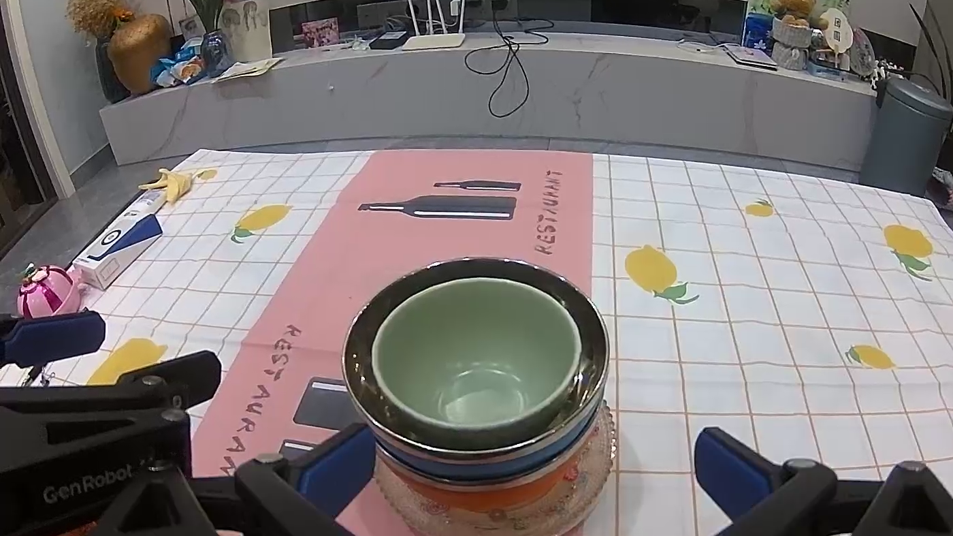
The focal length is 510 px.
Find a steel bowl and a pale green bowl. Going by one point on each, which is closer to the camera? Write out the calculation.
Steel bowl: pixel (402, 438), depth: about 19.2 cm
Pale green bowl: pixel (478, 359), depth: about 26.7 cm
Comparison: 19.2 < 26.7
Closer to the camera: steel bowl
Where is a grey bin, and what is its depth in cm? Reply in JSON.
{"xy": [913, 116], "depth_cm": 111.9}
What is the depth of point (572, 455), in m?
0.233
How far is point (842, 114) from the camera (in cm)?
136.0
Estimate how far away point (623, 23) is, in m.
1.541
